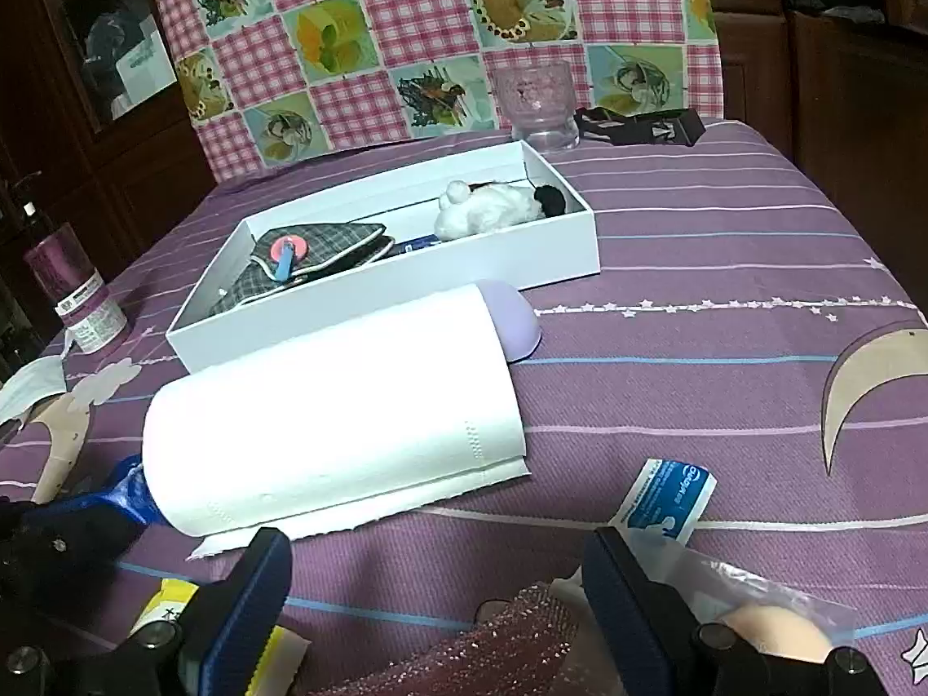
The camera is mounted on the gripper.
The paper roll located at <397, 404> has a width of 7.2 cm.
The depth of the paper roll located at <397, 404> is 16.2 cm.
